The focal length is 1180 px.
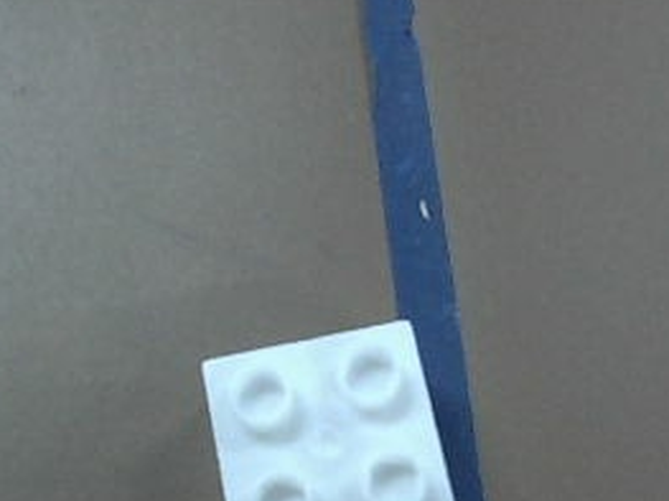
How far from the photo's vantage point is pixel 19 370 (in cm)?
19.3

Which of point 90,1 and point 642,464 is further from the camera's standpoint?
point 90,1

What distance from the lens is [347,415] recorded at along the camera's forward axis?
17.1cm

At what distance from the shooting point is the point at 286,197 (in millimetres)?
205

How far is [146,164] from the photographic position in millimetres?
208

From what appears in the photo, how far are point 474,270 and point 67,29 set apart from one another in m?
0.087

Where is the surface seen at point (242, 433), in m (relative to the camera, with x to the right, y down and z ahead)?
(-0.013, 0.026, 0.169)

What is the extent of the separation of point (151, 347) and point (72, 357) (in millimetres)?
13

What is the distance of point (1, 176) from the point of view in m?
0.207

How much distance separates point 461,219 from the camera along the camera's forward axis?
204mm

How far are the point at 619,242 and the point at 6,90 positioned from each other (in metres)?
0.111

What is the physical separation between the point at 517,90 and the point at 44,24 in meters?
0.087

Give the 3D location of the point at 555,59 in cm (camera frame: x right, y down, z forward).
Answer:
(3.9, -3.3, 21.5)

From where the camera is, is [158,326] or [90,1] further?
[90,1]

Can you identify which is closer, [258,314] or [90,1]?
[258,314]

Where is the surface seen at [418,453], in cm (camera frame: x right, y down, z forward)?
(1.2, 2.9, 16.8)

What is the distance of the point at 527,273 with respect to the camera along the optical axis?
7.89 inches

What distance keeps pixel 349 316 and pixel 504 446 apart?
3.3 centimetres

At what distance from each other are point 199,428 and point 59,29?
3.17 inches

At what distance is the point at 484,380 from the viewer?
194 millimetres

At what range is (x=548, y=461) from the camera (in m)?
0.189
